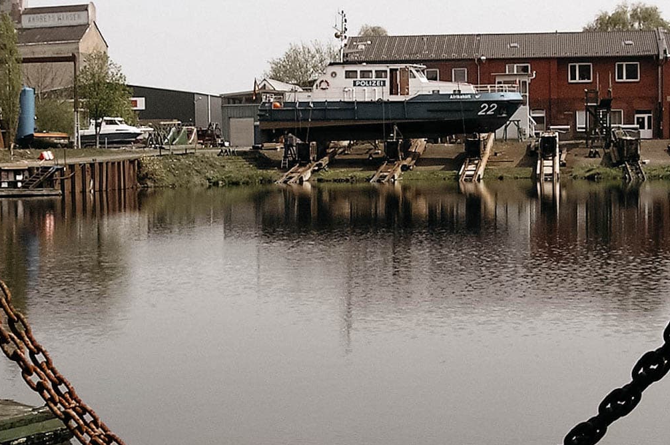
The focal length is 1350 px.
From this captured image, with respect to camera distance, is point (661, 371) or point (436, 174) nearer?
point (661, 371)

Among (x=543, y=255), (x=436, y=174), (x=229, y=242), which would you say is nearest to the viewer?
(x=543, y=255)

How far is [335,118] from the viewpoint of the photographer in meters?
64.3

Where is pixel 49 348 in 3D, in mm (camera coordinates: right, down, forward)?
(-3743, 1653, 17529)

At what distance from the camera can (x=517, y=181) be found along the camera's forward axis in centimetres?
6100

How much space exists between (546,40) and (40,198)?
34.3 m

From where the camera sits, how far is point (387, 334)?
18845mm

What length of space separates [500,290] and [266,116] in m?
42.8

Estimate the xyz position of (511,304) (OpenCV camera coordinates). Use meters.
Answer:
(2.84, 1.31, 21.80)

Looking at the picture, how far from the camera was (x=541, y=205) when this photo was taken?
4573cm

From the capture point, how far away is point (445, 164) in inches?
2532

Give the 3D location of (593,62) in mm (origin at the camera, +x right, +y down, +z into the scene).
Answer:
(13894, -8592, 73831)

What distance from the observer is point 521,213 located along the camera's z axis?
42101mm

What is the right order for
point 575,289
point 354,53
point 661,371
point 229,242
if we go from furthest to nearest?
point 354,53 → point 229,242 → point 575,289 → point 661,371

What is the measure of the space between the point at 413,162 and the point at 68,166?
57.2 feet

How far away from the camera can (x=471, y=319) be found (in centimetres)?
2018

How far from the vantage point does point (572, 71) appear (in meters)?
74.3

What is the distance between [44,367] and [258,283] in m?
17.6

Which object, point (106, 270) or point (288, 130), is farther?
point (288, 130)

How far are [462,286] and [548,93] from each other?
51.6 m

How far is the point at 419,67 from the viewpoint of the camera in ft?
217

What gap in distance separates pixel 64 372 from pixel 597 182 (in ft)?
152

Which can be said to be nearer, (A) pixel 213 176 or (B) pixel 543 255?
(B) pixel 543 255
